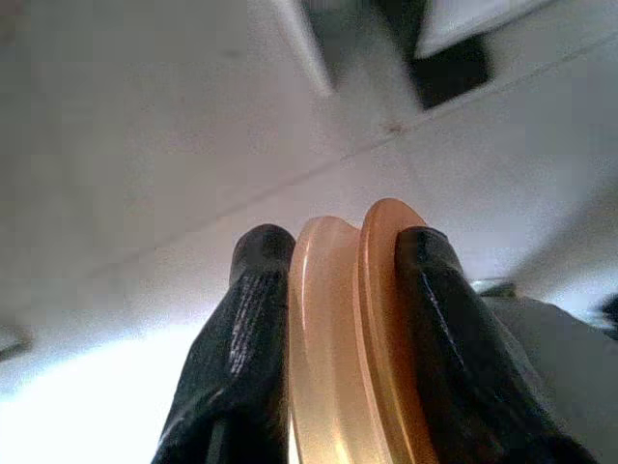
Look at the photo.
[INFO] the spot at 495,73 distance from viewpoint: 58.1 cm
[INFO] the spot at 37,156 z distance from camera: 80.5 cm
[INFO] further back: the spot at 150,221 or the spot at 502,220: The spot at 150,221
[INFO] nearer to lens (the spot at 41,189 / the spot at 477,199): The spot at 477,199
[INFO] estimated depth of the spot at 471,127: 60.0 cm
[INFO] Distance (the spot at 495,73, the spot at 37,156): 87.8 cm
